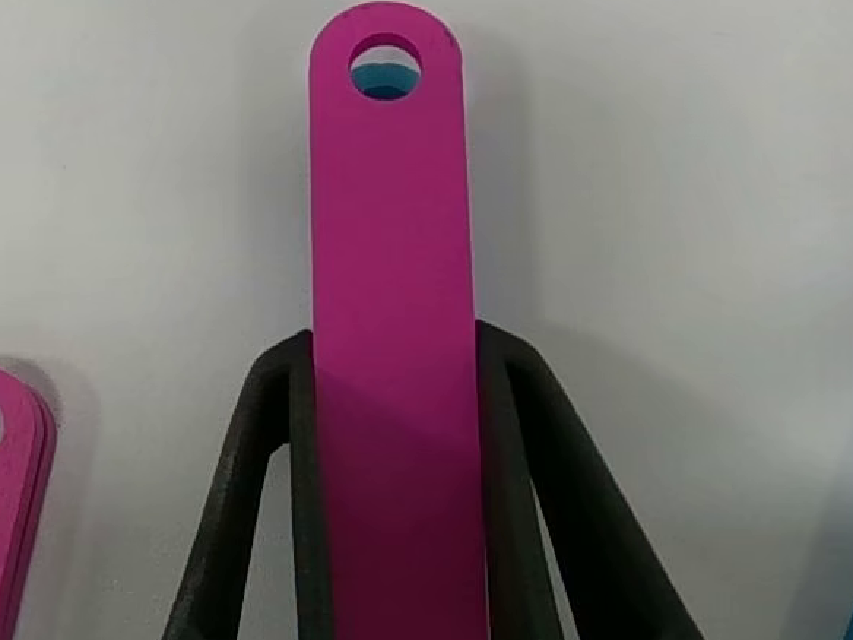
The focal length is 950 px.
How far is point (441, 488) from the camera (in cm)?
11.0
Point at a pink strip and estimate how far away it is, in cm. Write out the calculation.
Position in the image: (392, 244)
Edge pixels: (317, 418), (476, 410)
Size in pixels = sqrt((476 - 317)^2 + (418 - 410)^2) = 159 px
Real size ≈ 1.9 cm
Distance from the camera = focal length * real size / size in pixels = 950 * 1.9 / 159 = 11.4 cm
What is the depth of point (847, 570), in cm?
11.8
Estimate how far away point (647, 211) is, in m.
0.13
